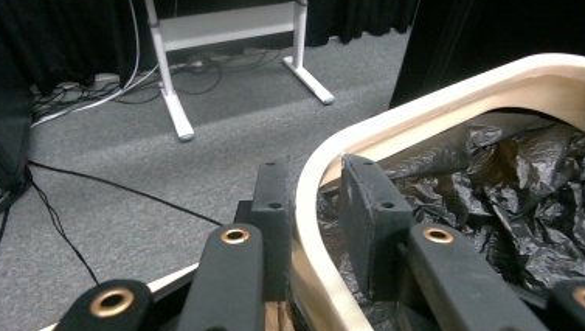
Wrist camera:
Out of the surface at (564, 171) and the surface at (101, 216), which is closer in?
surface at (564, 171)
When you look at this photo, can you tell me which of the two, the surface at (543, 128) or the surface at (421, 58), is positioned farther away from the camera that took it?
surface at (421, 58)
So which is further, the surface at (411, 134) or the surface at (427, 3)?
surface at (427, 3)
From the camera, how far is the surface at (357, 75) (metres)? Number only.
2.002
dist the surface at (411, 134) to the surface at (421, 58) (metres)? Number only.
1.344
